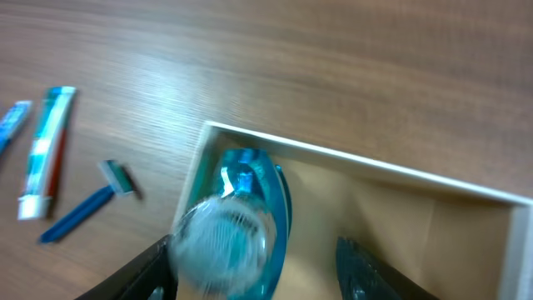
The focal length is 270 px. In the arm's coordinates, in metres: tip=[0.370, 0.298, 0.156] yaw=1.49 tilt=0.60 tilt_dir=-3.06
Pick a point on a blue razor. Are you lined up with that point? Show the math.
Blue razor: at (121, 186)
Going straight down, the gripper lands at: (263, 248)
Offset right in the picture ≈ -0.160 m
Offset up in the picture ≈ 0.025 m
Picture right, in the arm's axes = (cos(yaw), sin(yaw)) = (cos(1.49), sin(1.49)) = (0.081, 0.997)
Picture up, in the arm's axes = (-sin(yaw), cos(yaw)) = (-0.997, 0.081)
Move = offset right · picture right + offset up · picture up = -0.160 · (0.081, 0.997) + 0.025 · (-0.997, 0.081) = (-0.038, -0.157) m
New position = tip + move = (0.370, 0.298) + (-0.038, -0.157) = (0.332, 0.141) m
Distance to move = √((-0.038)² + (-0.157)²) = 0.162 m
Lined up (within 0.02 m)? 0.162 ≥ 0.02, so no
